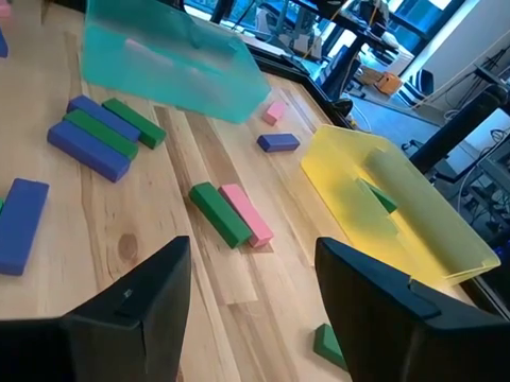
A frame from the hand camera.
**Question:** If the photo were rotated 360 degrees, which side would the blue block at column 12, row 238 end up on, left or right?
A) right
B) left
**Answer:** B)

**Question:** Scanning the picture left to right like English text, which would you reach first, the small pink plastic bar block at column 231, row 191 or the blue block at column 12, row 238?
A) the small pink plastic bar block
B) the blue block
**Answer:** B)

**Question:** Of the statements the blue block at column 12, row 238 is nearer or the small pink plastic bar block at column 231, row 191 is nearer, regarding closeness to the lens, which one holds?
A) the blue block is nearer
B) the small pink plastic bar block is nearer
**Answer:** A)

